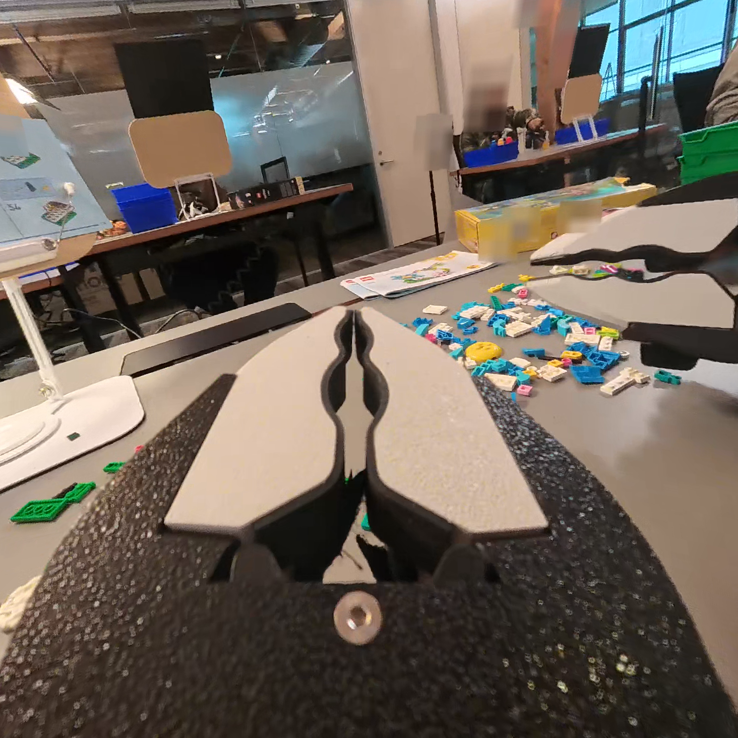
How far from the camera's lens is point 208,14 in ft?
9.998

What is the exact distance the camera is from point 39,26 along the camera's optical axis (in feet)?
8.789

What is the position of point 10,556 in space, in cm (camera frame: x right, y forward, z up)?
(-21.8, 24.4, -11.2)

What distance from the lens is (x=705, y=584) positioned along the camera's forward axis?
0.543 feet

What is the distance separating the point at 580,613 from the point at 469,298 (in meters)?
0.463

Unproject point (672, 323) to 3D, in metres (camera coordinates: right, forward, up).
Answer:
(0.148, 0.200, 0.024)

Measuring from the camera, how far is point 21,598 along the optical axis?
0.210 meters

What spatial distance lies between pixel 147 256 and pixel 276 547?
5.740ft

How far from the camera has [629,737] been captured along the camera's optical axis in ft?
0.147

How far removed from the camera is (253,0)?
10.287ft

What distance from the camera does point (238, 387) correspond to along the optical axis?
0.091 meters

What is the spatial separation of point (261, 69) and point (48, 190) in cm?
392.3

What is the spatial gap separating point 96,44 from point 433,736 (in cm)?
445.8

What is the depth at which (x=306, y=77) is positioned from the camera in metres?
3.509

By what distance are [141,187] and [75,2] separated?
2.527 meters

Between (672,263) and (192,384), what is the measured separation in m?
0.415

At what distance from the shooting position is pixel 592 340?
33.5 cm

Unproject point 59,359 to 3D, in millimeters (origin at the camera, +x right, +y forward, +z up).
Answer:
(-2249, 2816, 85)
